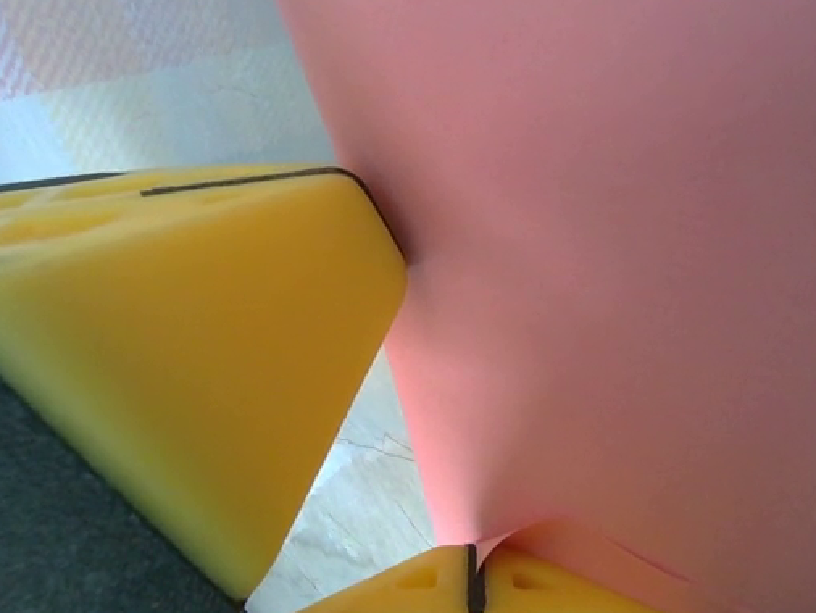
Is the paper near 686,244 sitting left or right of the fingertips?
right
